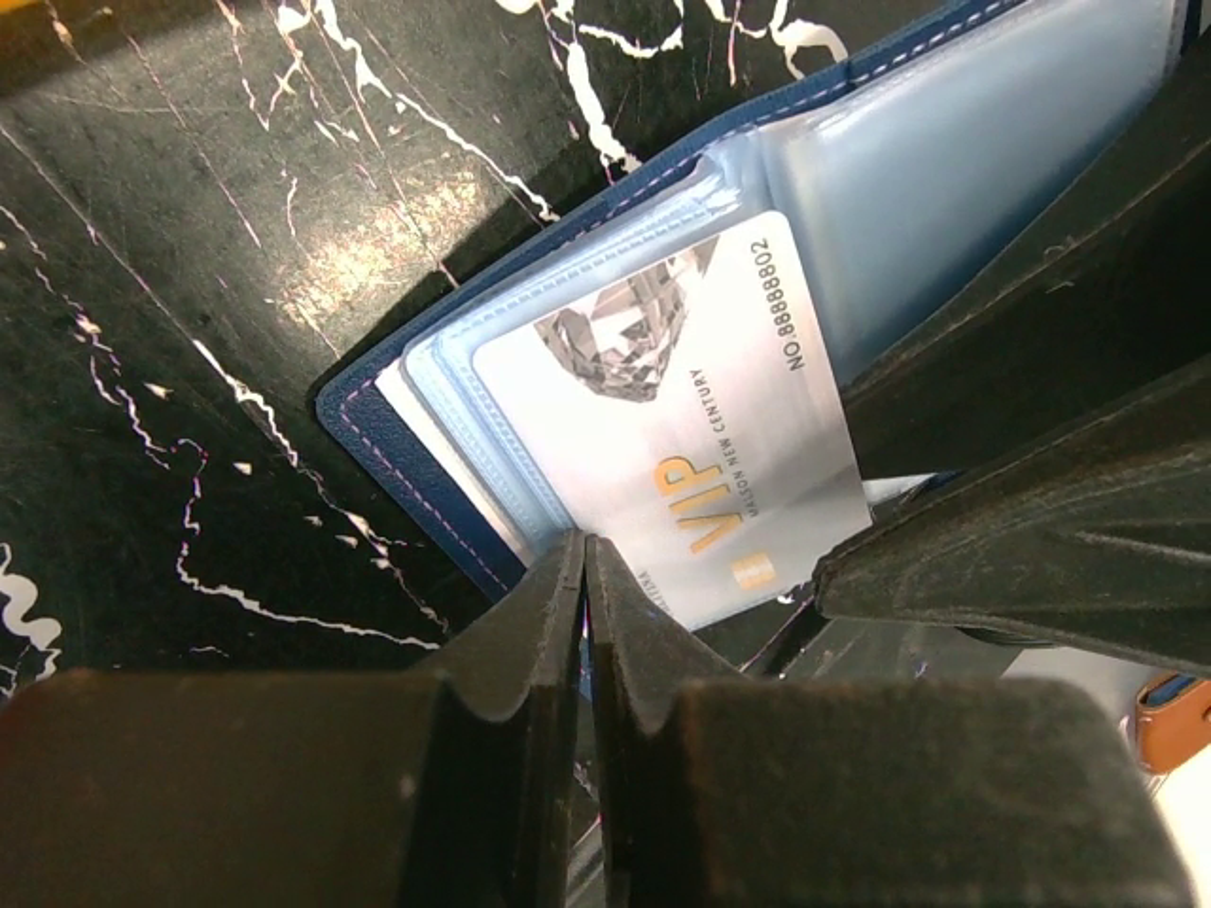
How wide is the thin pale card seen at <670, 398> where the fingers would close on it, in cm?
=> 5.4
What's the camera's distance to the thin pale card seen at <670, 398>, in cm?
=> 13.1
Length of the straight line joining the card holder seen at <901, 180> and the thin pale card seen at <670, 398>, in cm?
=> 5.5
